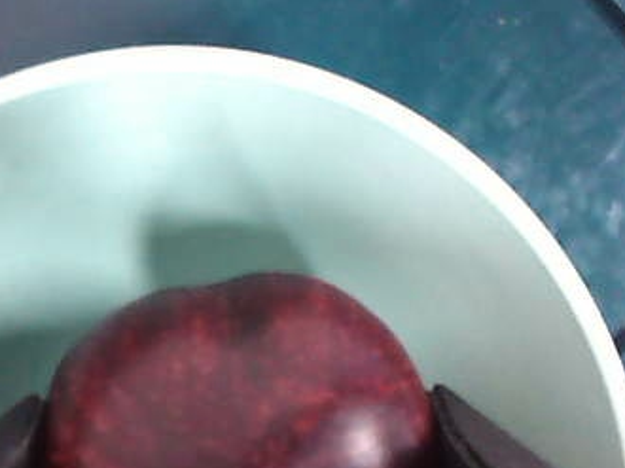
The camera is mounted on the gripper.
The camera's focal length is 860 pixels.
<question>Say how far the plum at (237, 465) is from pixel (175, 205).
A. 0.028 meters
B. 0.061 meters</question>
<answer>B</answer>
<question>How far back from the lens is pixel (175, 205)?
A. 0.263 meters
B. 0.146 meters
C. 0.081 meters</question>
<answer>B</answer>
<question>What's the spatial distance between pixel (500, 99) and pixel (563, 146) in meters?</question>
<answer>0.017 meters</answer>
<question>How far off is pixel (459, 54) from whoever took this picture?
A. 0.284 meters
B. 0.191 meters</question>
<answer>B</answer>
